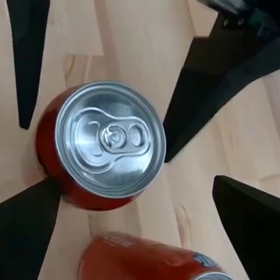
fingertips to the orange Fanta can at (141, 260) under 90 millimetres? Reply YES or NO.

YES

